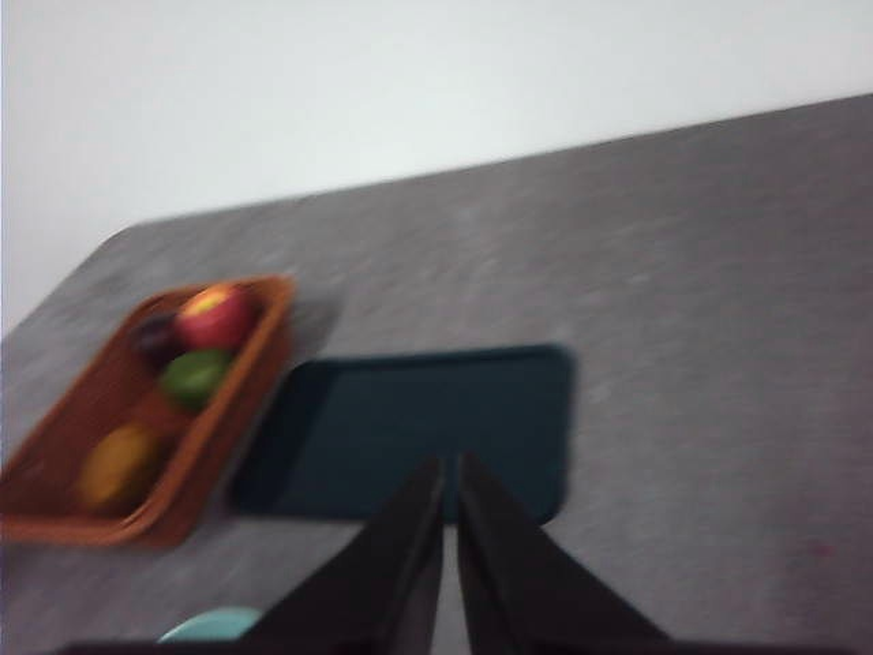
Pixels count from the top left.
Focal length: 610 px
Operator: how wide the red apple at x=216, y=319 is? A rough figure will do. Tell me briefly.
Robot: The width across the red apple at x=216, y=319 works out to 3in.
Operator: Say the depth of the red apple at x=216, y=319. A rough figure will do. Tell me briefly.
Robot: The camera sees the red apple at x=216, y=319 at a depth of 22in.
